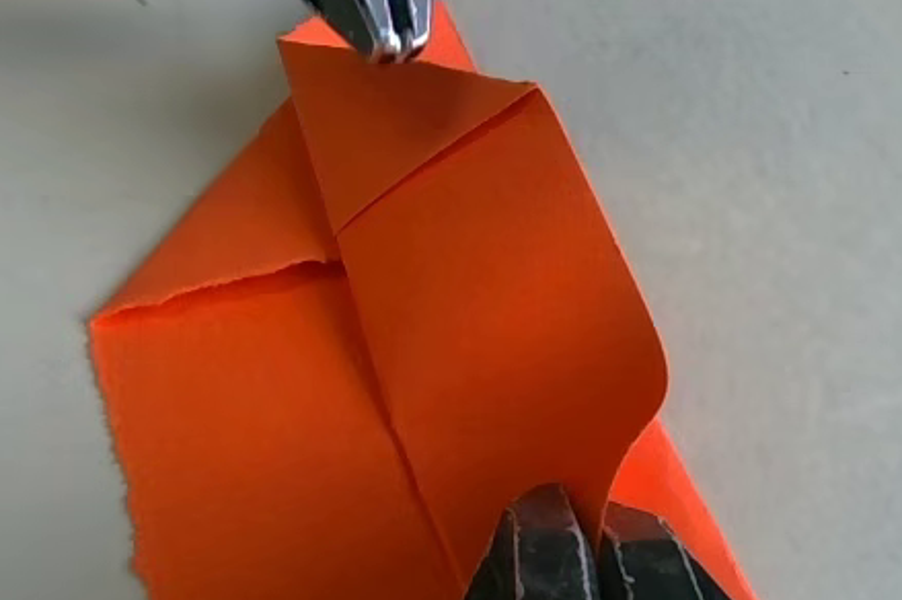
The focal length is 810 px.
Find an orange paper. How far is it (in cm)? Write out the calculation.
Pixel: (331, 426)
Opposite edges: (131, 508), (645, 311)
Span in the image = sqrt((645 - 131)**2 + (508 - 311)**2) = 550 px
True span ~ 7.3 cm
Distance = focal length * true span / span in the image = 810 * 7.3 / 550 = 10.8 cm
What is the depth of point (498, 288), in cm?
11.7
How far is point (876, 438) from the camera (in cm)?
12.2
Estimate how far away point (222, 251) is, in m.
0.122
